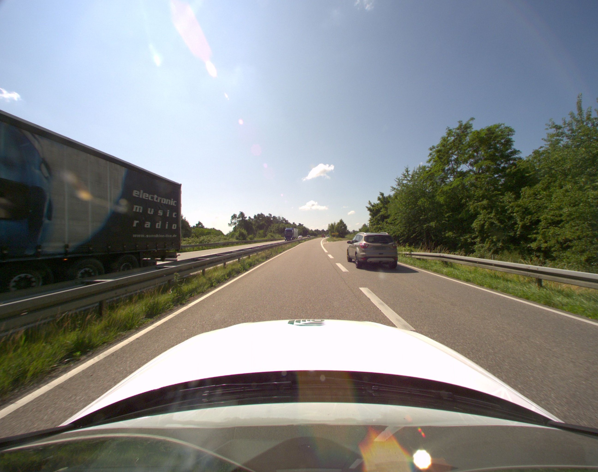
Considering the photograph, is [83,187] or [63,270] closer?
[63,270]

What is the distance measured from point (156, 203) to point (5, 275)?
14.8 ft

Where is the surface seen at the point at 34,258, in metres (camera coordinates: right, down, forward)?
(-5.78, 0.50, 4.81)

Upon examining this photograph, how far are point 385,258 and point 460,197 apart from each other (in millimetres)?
17588

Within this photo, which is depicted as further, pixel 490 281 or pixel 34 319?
pixel 490 281

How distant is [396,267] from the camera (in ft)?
32.2

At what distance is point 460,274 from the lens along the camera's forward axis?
25.9 feet

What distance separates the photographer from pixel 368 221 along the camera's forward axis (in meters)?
33.5

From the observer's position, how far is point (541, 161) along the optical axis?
14254 millimetres

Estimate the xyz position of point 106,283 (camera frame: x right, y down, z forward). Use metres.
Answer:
(-3.76, 0.92, 4.27)

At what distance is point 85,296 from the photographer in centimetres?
360

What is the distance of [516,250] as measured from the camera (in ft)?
47.8

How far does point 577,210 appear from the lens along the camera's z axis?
1160cm

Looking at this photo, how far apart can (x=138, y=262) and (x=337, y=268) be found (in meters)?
7.91

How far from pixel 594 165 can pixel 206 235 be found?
36.4 metres

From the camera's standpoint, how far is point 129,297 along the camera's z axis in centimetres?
514

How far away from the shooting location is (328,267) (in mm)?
10783

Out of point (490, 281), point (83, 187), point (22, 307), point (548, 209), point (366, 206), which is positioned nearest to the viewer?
point (22, 307)

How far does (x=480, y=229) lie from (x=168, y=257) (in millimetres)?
23608

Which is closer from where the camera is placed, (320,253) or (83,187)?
(83,187)

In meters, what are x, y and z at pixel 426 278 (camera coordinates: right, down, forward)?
(4.36, 1.52, 7.95)

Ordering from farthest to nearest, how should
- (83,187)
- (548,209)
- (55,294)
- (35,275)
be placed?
(548,209) → (83,187) → (35,275) → (55,294)

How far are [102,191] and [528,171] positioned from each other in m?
25.7
